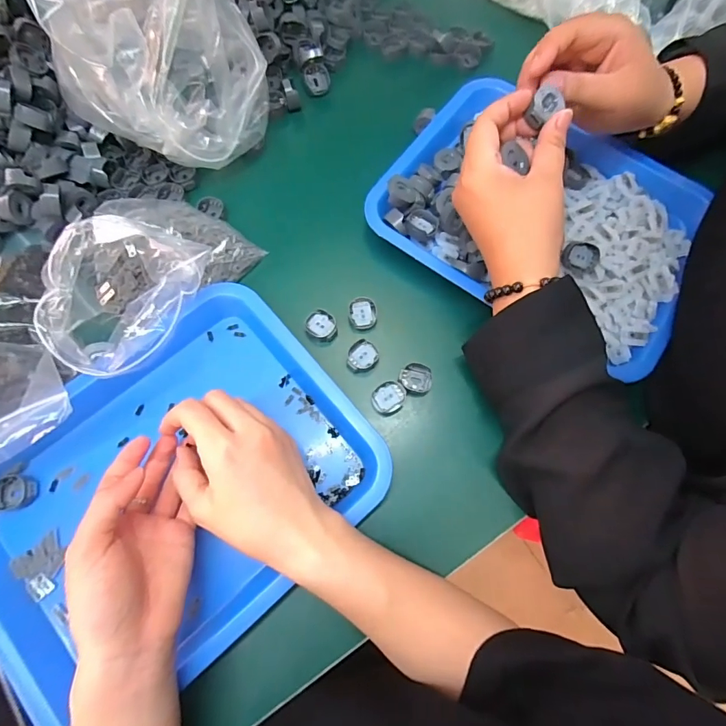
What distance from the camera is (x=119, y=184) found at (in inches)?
16.55

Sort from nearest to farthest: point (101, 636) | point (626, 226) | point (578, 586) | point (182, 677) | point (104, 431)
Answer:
1. point (101, 636)
2. point (182, 677)
3. point (578, 586)
4. point (104, 431)
5. point (626, 226)

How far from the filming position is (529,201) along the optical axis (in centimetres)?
28.8

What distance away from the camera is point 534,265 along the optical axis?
11.45 inches

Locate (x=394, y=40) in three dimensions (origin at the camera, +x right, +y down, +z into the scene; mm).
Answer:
(36, -367, 484)

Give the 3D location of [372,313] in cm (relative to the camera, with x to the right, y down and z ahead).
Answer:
(0.9, -4.5, 38.5)

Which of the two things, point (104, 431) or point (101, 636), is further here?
point (104, 431)

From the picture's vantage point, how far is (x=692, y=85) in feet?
1.189

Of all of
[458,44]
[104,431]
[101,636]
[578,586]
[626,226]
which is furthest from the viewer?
[458,44]

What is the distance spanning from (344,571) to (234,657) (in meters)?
0.124

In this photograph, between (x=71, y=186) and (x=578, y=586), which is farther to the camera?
(x=71, y=186)

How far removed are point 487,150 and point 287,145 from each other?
0.819 feet

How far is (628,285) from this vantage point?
0.367 metres

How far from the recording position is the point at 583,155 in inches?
16.74

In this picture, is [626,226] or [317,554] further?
[626,226]

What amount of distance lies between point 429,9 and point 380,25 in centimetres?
6.5

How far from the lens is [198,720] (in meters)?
0.294

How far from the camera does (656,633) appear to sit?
0.260 meters

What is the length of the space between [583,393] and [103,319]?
384mm

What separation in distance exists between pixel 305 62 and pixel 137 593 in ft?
1.623

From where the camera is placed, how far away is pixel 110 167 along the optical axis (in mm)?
413

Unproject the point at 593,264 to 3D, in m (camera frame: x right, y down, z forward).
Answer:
(0.202, -0.086, 0.375)

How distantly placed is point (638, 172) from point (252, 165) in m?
0.382
